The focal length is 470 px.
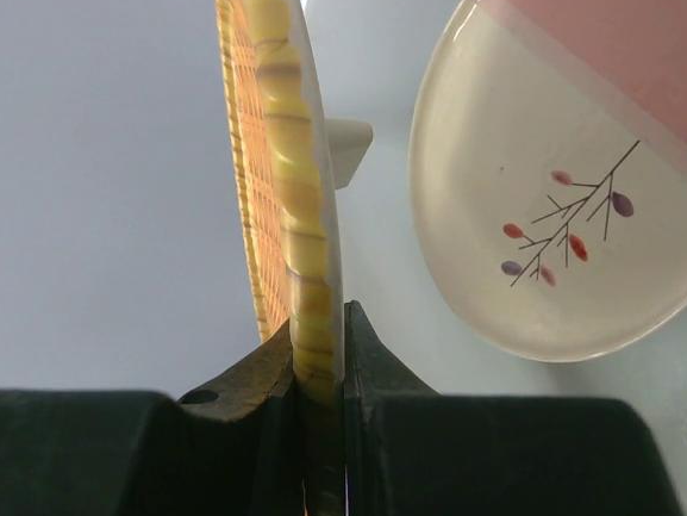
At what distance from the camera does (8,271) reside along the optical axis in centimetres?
51.7

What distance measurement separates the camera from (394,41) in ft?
1.205

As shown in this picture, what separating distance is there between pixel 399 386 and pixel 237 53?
0.587 feet

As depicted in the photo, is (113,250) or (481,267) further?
(113,250)

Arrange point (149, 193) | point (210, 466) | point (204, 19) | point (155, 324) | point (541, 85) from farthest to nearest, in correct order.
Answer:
point (155, 324)
point (149, 193)
point (204, 19)
point (541, 85)
point (210, 466)

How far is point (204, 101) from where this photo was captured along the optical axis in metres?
0.431

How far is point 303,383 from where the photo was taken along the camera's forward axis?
87mm

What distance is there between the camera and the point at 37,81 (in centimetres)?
37.7

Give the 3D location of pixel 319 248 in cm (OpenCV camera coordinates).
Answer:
(-0.4, -0.2, 8.1)

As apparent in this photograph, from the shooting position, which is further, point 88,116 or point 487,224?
point 88,116

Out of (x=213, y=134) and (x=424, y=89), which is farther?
(x=213, y=134)

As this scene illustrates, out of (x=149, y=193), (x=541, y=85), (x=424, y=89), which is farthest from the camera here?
(x=149, y=193)

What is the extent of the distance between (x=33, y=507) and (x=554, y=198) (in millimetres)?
228

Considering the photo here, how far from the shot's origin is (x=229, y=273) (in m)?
0.630

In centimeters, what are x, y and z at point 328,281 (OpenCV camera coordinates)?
(-0.3, 0.4, 8.2)

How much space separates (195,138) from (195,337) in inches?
14.29

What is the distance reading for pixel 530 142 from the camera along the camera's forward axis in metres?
0.231

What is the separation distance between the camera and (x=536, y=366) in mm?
292

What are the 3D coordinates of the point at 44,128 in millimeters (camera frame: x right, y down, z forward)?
(-263, -114, 407)

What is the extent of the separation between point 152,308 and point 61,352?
0.485ft

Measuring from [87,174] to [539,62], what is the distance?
1.368 feet

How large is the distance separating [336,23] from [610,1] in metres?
0.211

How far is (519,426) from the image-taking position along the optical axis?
0.032 m
